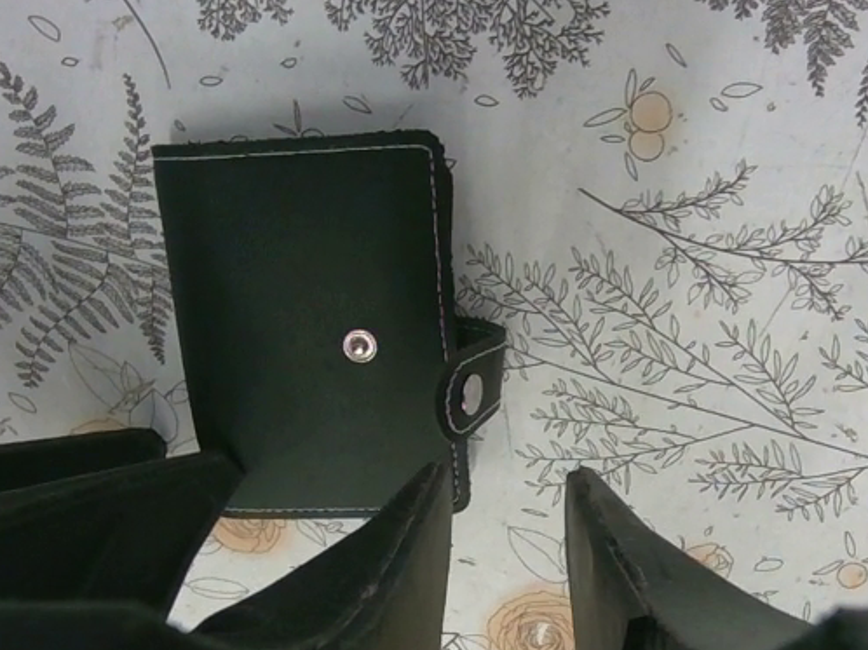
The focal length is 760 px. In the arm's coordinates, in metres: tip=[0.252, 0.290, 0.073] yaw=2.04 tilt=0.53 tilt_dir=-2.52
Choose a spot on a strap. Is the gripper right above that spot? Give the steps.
Strap: pixel (474, 373)
Where the gripper would land: (530, 373)
Gap right in the picture ≈ -0.012 m
Gap up in the picture ≈ 0.009 m
Picture right, in the arm's axes = (cos(yaw), sin(yaw)) = (cos(2.04), sin(2.04)) = (-0.452, 0.892)
Picture up, in the arm's axes = (-sin(yaw), cos(yaw)) = (-0.892, -0.452)
Move = gap right × picture right + gap up × picture up = -0.012 × (-0.452, 0.892) + 0.009 × (-0.892, -0.452) = (-0.003, -0.015) m
New position = tip + move = (0.252, 0.290) + (-0.003, -0.015) = (0.249, 0.275) m
Distance to move = √((-0.003)² + (-0.015)²) = 0.015 m
Lined up (within 0.02 m)? 0.015 < 0.02, so yes
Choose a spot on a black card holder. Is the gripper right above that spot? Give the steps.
Black card holder: pixel (342, 375)
Where the gripper would land: (530, 373)
Gap right in the picture ≈ -0.049 m
Gap up in the picture ≈ 0.005 m
Picture right, in the arm's axes = (cos(yaw), sin(yaw)) = (cos(2.04), sin(2.04)) = (-0.452, 0.892)
Picture up, in the arm's axes = (-sin(yaw), cos(yaw)) = (-0.892, -0.452)
Move = gap right × picture right + gap up × picture up = -0.049 × (-0.452, 0.892) + 0.005 × (-0.892, -0.452) = (0.018, -0.046) m
New position = tip + move = (0.252, 0.290) + (0.018, -0.046) = (0.270, 0.244) m
Distance to move = √(0.018² + (-0.046)²) = 0.049 m
Lined up (within 0.02 m)? 0.049 ≥ 0.02, so no
